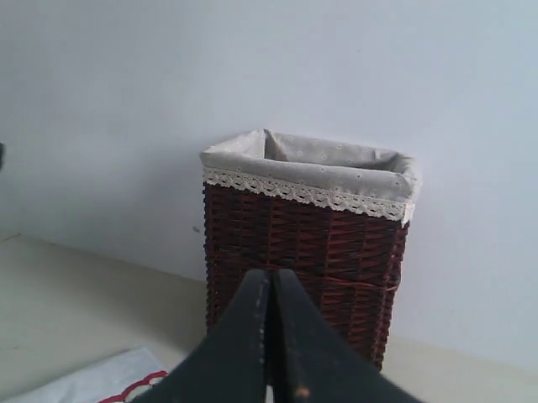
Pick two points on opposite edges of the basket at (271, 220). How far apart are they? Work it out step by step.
Actual span: about 28.7 cm
Edges: (205, 224), (400, 262)
Span in the image = sqrt((400 - 205)^2 + (262 - 224)^2) = 199 px
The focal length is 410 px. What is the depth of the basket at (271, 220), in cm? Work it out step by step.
Distance from the camera = focal length * actual span / span in the image = 410 * 28.7 / 199 = 59.1 cm
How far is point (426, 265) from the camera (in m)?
0.774
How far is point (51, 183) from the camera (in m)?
1.030
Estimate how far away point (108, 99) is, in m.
0.914
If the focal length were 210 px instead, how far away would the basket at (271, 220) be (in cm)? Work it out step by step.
Distance from the camera = focal length * actual span / span in the image = 210 * 28.7 / 199 = 30.3 cm
